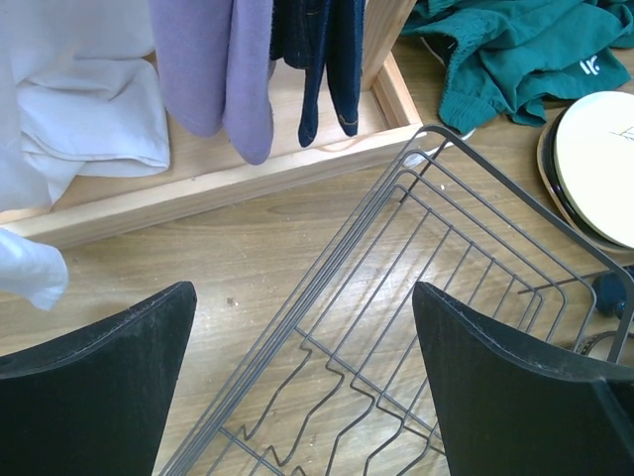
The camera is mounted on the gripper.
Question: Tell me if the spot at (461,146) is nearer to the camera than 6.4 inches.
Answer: no

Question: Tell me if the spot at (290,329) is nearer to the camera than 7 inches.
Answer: no

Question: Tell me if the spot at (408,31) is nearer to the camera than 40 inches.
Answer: yes

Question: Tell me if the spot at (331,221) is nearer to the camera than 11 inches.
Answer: no

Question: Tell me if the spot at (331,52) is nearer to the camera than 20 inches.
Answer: yes

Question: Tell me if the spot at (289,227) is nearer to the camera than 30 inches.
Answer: yes

